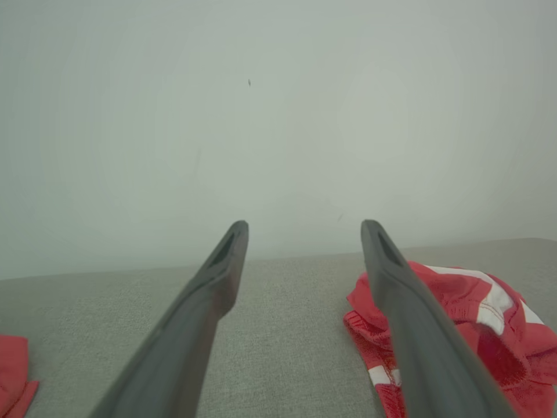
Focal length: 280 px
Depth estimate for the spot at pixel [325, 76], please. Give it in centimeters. about 49.6 centimeters
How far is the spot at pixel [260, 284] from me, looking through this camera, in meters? about 0.362 meters
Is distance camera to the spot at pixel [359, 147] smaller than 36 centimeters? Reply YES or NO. NO
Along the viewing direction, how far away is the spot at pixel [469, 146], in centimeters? about 58.8 centimeters
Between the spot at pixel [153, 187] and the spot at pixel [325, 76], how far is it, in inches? about 14.2 inches
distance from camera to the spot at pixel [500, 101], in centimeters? about 56.2 centimeters
